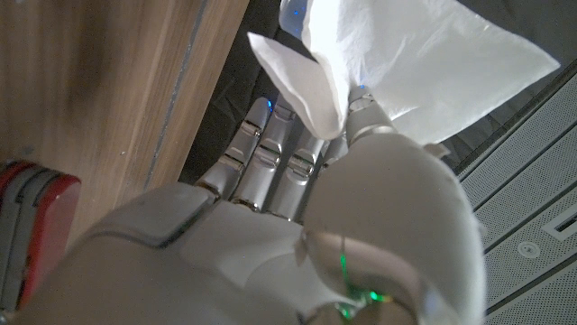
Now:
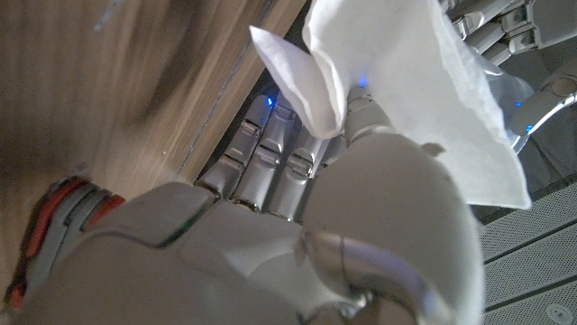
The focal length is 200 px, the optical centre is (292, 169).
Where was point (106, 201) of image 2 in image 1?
[57, 180]
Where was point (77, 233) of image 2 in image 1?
[32, 209]
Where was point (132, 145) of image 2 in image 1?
[82, 137]
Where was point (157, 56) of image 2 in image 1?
[87, 42]
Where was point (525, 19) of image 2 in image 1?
out of view
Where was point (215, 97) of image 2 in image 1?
[170, 96]
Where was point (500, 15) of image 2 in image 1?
out of view
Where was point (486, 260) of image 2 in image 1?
hidden
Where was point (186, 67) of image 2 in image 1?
[124, 57]
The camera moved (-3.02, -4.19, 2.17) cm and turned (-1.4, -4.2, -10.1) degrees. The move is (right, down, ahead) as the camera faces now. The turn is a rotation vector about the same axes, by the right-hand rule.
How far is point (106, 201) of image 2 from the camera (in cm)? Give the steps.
Same point in image 1: (57, 180)
Lens distortion: small
With the camera's turn undone = (57, 180) rotated by (1.4, 4.2, 10.1) degrees = (91, 137)
Parallax in y = 137 - 201 = -64 px
Pixels from centre = 137 - 169 = -32 px
Depth = (focal length · move down - pixels from centre · move ahead) / parallax = (200 · (-4.19) - (-32) · 2.17) / (-64) = (-838 - (-69.44)) / (-64) = -768.56 / (-64) = 12.0 cm
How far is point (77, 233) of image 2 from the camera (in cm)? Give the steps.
Same point in image 1: (32, 209)
Lens distortion: small
With the camera's turn undone = (32, 209) rotated by (1.4, 4.2, 10.1) degrees = (66, 160)
Parallax in y = 160 - 233 = -73 px
Pixels from centre = 160 - 169 = -9 px
Depth = (focal length · move down - pixels from centre · move ahead) / parallax = (200 · (-4.19) - (-9) · 2.17) / (-73) = (-838 - (-19.53)) / (-73) = -818.47 / (-73) = 11.2 cm
